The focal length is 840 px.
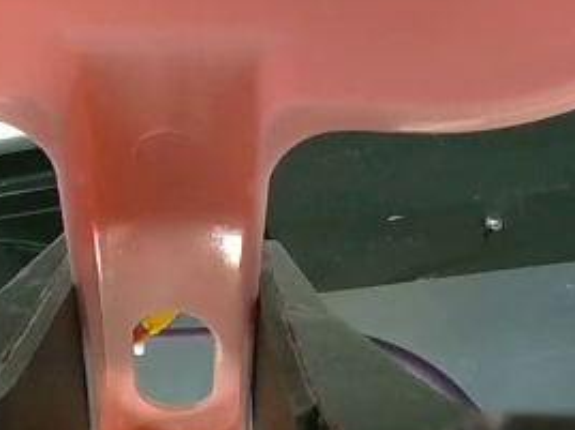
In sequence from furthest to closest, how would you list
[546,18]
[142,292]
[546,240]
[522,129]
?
[546,240] → [522,129] → [142,292] → [546,18]

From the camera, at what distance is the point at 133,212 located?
114mm

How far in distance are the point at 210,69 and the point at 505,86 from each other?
3.5 cm

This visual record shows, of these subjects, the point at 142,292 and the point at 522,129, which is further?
the point at 522,129

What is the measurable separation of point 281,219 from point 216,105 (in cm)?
22.7

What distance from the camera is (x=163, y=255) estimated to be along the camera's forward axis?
12.1 centimetres

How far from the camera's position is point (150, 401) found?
14.2cm

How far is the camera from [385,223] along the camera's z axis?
0.34 meters

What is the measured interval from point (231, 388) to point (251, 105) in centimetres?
5.3

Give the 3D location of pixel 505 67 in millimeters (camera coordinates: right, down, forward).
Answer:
(25, -17, 100)

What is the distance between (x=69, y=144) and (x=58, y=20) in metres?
0.02

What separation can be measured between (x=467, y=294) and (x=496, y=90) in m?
0.31

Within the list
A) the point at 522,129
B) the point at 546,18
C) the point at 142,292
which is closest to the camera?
the point at 546,18

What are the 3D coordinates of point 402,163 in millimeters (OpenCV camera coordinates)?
(39, -18, 297)

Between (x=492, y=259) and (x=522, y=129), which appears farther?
(x=492, y=259)

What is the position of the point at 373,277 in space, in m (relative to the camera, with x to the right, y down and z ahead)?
(0.037, 0.027, 0.382)

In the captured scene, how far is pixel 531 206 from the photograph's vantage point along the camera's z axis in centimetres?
32.4

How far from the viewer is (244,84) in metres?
0.10

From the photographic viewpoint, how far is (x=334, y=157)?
0.961 ft

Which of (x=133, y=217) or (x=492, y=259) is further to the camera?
(x=492, y=259)

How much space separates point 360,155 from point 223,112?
0.626 ft

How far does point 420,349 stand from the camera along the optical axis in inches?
18.50

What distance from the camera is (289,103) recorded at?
0.333 ft
